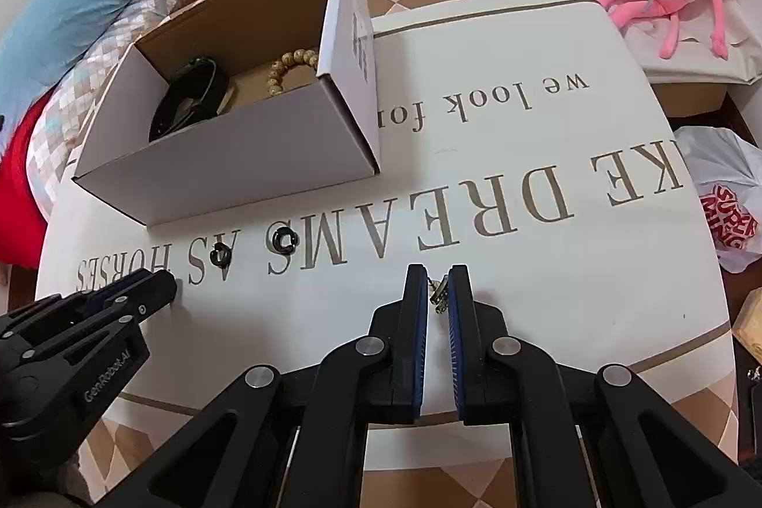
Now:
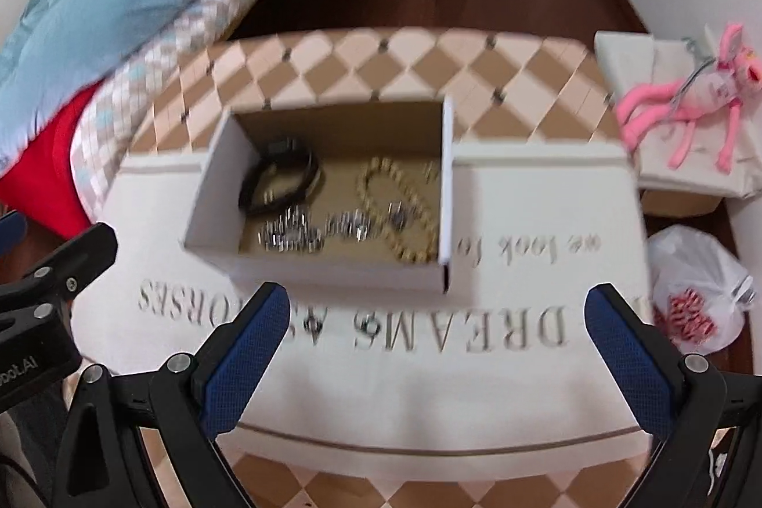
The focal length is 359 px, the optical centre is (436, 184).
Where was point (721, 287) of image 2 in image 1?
[751, 178]
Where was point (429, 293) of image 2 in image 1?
[356, 181]
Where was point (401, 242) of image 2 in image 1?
hidden
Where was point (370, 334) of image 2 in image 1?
[285, 251]
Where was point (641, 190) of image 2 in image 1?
hidden
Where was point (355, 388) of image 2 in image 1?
[273, 332]
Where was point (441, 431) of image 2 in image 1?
hidden
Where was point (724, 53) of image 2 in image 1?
out of view
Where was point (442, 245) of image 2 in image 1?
[321, 59]
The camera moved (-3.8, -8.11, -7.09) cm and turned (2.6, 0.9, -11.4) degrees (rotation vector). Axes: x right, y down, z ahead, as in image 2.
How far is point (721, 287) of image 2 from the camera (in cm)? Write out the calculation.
Same point in image 1: (751, 178)
Lens distortion: too large to triangulate
Estimated depth ≈ 48.7 cm
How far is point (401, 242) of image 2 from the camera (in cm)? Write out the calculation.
Same point in image 1: hidden, so can't triangulate
Estimated depth ≈ 26.7 cm
